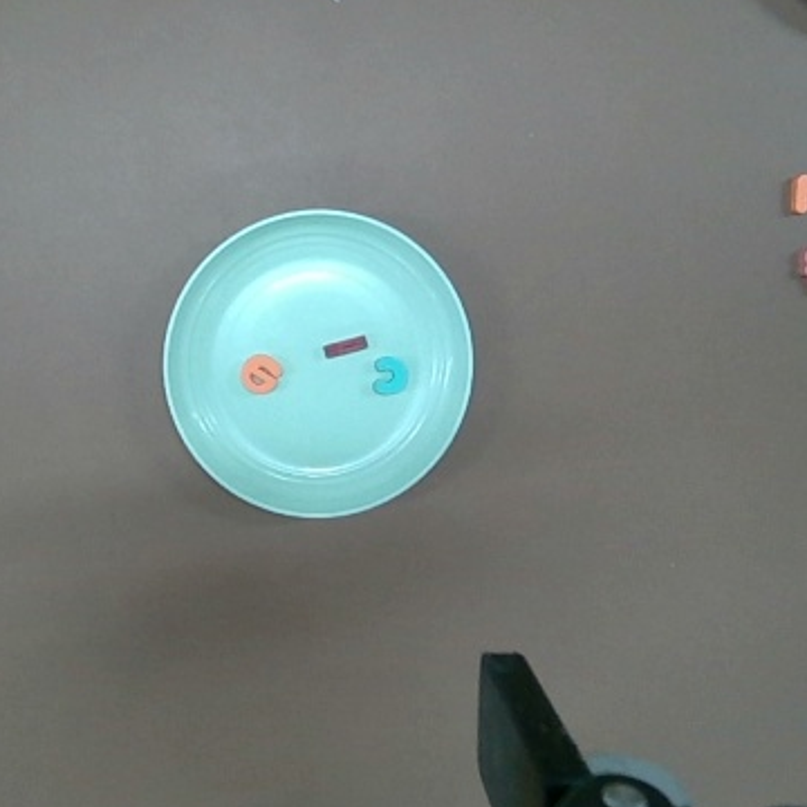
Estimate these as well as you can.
From the tips of the fingers, how far is it to the green plate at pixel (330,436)?
A) 72 mm B) 416 mm C) 232 mm D) 129 mm
Answer:
B
